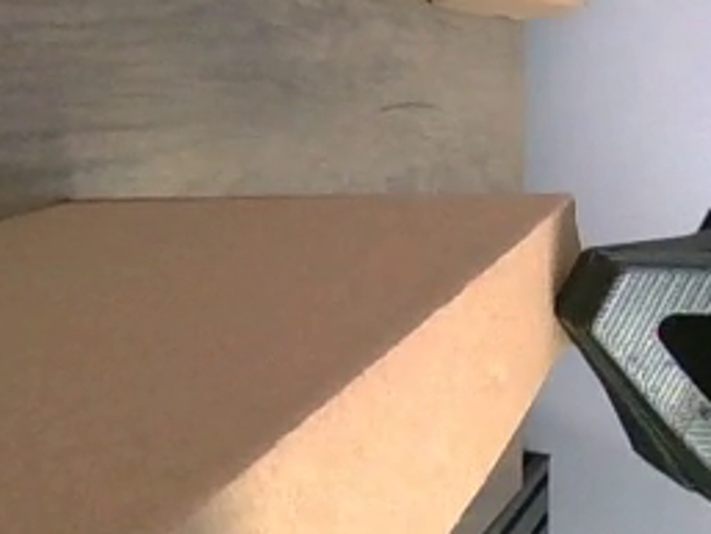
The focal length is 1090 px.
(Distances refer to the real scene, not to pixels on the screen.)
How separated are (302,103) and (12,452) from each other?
31.2cm

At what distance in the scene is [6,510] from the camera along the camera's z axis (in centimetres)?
9.3

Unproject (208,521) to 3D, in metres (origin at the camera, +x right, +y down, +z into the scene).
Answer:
(-0.013, 0.022, 0.092)

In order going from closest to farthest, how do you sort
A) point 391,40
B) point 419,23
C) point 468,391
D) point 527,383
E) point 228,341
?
point 228,341, point 468,391, point 527,383, point 391,40, point 419,23

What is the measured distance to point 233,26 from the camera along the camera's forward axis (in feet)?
1.170

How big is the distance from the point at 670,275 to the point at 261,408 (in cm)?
12.2

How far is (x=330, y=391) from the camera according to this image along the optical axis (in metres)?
0.119

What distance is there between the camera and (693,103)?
0.703 metres

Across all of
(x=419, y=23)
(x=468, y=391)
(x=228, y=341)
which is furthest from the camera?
(x=419, y=23)

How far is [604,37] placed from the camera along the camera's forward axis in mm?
716

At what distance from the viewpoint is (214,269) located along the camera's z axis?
0.183 m

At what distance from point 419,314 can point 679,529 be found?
671mm

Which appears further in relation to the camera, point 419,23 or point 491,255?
point 419,23

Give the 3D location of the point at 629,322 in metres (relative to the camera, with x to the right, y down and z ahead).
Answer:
(0.053, 0.011, 0.212)

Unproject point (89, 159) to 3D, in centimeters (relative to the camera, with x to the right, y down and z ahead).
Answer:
(-7.1, -2.9, 28.9)

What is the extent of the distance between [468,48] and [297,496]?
0.504m

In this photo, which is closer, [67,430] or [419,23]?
[67,430]

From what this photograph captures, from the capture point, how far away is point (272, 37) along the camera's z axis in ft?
1.252

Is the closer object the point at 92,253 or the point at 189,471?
the point at 189,471

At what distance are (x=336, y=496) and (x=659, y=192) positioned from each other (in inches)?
25.21

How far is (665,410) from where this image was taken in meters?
0.220

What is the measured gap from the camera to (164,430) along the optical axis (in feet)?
0.360

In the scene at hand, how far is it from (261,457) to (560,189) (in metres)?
0.662
